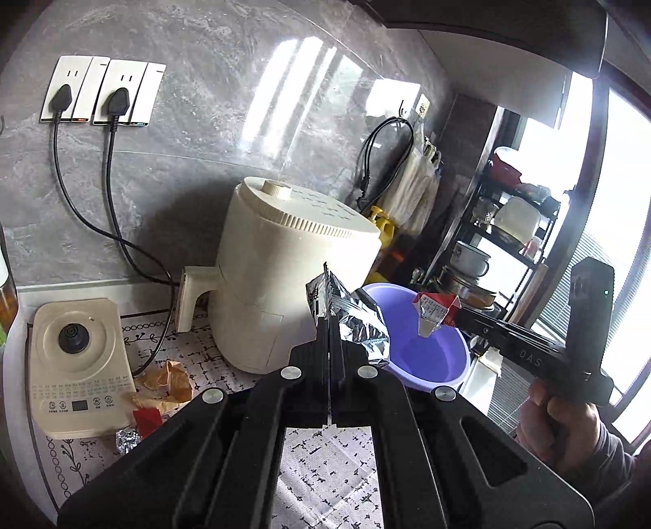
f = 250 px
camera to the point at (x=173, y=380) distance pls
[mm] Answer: 249 millimetres.
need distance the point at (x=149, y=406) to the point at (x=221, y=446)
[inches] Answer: 9.8 inches.
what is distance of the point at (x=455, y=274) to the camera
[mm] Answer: 725 millimetres.
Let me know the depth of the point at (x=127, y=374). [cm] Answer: 21.9 centimetres.
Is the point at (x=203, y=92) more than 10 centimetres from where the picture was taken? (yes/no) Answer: Yes.
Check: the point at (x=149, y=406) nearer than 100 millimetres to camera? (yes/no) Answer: No.
